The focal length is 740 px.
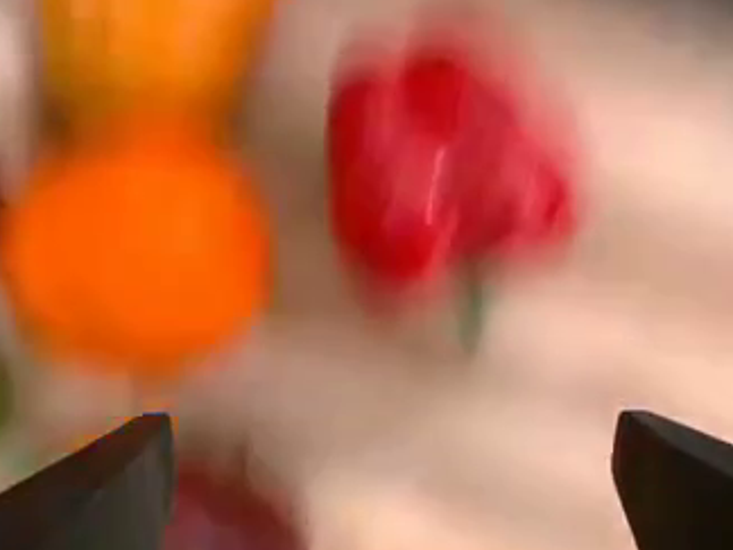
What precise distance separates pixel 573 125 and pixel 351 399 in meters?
0.11

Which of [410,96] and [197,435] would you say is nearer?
[410,96]

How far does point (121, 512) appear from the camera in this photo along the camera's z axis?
8.2 cm

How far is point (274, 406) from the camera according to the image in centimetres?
24.5

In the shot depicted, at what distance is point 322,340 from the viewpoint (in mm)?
243

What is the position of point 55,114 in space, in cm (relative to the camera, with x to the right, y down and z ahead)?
(-9.1, -4.7, 21.3)

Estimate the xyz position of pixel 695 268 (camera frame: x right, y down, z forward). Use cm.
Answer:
(10.5, -0.2, 23.9)

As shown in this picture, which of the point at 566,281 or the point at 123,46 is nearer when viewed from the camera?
the point at 123,46

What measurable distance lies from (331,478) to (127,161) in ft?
0.42

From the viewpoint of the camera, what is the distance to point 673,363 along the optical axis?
24.1cm

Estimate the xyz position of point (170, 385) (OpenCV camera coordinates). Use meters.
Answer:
(-0.067, 0.038, 0.245)

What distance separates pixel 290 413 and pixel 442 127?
0.12 meters

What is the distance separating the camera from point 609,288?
240 millimetres

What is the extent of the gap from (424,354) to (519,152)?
8.9cm

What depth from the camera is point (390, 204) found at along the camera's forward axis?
0.594 feet

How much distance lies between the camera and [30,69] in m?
0.21

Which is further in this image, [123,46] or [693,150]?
[693,150]

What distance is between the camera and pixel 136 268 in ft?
0.58

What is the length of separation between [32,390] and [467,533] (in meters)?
0.16

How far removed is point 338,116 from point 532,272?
88 millimetres

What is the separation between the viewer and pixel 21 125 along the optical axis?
0.21 meters
